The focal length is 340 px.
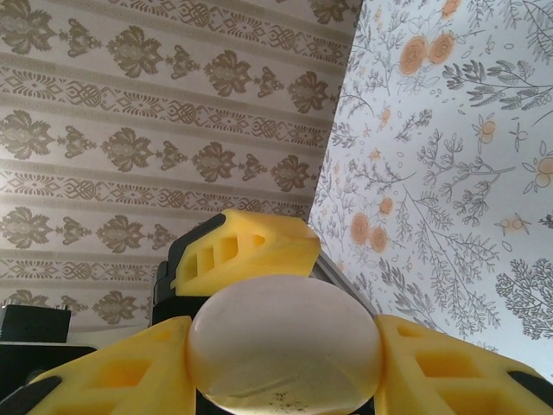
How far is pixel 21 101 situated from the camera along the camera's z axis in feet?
1.50

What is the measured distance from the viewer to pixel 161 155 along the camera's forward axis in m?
0.54

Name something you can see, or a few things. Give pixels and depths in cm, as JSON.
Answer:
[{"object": "earbuds", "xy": [284, 337], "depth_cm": 7.1}]

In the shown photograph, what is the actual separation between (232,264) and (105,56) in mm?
477

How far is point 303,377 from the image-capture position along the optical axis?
7.3 cm

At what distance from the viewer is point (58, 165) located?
0.50 m

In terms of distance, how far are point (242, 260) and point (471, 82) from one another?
27.3 centimetres

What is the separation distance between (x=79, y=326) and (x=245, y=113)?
47.2 centimetres

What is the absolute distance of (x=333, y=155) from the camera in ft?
1.65

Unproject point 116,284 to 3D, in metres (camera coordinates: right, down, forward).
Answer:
(-0.284, 0.135, 0.585)

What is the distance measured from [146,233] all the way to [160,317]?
0.46 metres

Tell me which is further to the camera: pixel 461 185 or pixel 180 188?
pixel 180 188

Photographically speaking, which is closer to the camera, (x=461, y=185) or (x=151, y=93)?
(x=461, y=185)

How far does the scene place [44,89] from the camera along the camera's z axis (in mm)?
461

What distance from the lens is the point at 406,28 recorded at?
371 millimetres

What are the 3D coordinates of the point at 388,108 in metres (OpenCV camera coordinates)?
(0.127, -0.114, 0.390)

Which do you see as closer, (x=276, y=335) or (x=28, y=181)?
(x=276, y=335)

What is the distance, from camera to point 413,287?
12.84 inches
